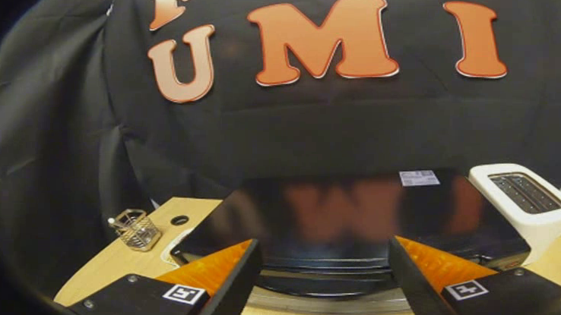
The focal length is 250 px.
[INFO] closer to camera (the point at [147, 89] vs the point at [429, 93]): the point at [429, 93]
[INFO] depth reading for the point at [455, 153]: 58.8 cm
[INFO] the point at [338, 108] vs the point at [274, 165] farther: the point at [274, 165]
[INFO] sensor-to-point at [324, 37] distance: 60.4 cm
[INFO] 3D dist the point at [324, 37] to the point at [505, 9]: 60.5 cm
